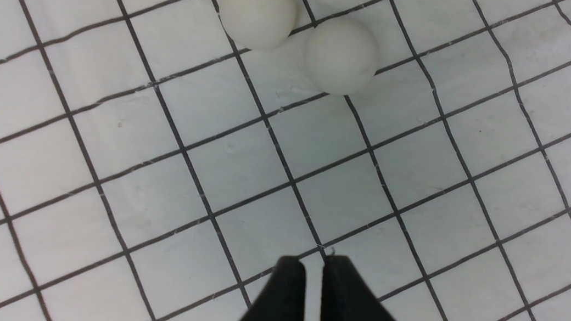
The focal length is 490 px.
What's the distance from my viewpoint to the plain ball at <341, 55>? In centimeters, please. Roughly is fine.
25 cm
distance the spot at <255, 112> and the spot at <172, 5>
In centimeters, please. Roughly is fine.
7 cm
